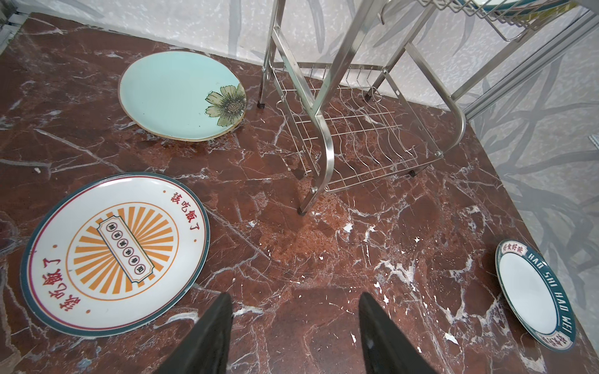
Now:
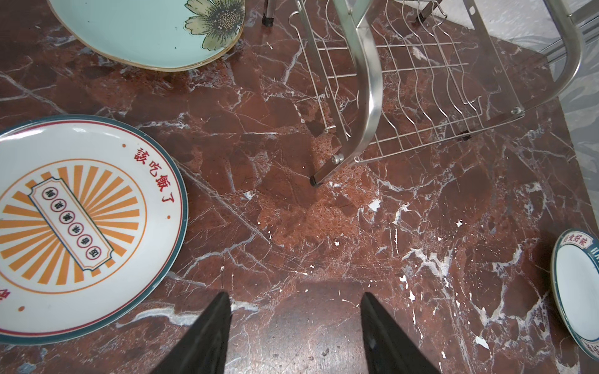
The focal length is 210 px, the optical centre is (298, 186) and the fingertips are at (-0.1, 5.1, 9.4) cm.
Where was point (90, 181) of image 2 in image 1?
[139, 217]
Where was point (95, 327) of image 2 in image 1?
[137, 324]
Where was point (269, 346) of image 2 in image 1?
[272, 342]
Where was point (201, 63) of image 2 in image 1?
[217, 135]
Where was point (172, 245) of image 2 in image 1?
[198, 262]
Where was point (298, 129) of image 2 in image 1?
[286, 175]
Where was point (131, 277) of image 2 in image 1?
[166, 287]
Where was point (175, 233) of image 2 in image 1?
[199, 252]
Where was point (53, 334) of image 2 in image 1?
[109, 329]
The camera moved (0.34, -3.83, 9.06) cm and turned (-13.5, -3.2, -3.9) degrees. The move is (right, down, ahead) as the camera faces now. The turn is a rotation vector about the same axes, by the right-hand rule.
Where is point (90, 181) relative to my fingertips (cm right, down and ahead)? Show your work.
Same point in image 1: (139, 217)
Lens distortion: small
Corrected for the turn = (139, 217) rotated by (13.5, 3.2, 3.9) degrees = (157, 157)
Parallax in x = 157 - 90 = 67 px
Pixels from centre = 157 - 298 = -141 px
Depth = (focal length × move right - pixels from centre × move ahead) / parallax = (210 × 0.34 - (-141) × 9.06) / 67 = (71.4 - (-1277.46)) / 67 = 1348.86 / 67 = 20.1 cm
Right of the camera = (x - centre x) × depth / focal length = (90 - 298) × 20.1 / 210 = -19.9 cm
Down from the camera = (y - centre y) × depth / focal length = (181 - 186) × 20.1 / 210 = -0.5 cm
Offset = (right, down, depth) - fingertips = (-19.9, -0.5, 20.1) - (-0.1, 5.1, 9.4) = (-19.8, -5.6, 10.7) cm
Is that point where the fingertips would close? no
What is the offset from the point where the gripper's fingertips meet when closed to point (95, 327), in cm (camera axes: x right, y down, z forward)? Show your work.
Same point in image 1: (137, 324)
Lens distortion: small
Corrected for the turn = (137, 324) rotated by (13.5, 3.2, 3.9) degrees = (164, 249)
Parallax in y = 249 - 327 = -78 px
Pixels from centre = 249 - 186 = 63 px
Depth = (focal length × move down - pixels from centre × move ahead) / parallax = (210 × (-3.83) - 63 × 9.06) / (-78) = (-804.3 - 570.78) / (-78) = -1375.08 / (-78) = 17.6 cm
Right of the camera ≈ -17.1 cm
Down from the camera ≈ 11.0 cm
Offset = (right, down, depth) - fingertips = (-17.1, 11.0, 17.6) - (-0.1, 5.1, 9.4) = (-17.0, 5.9, 8.2) cm
Is that point where the fingertips would close? no
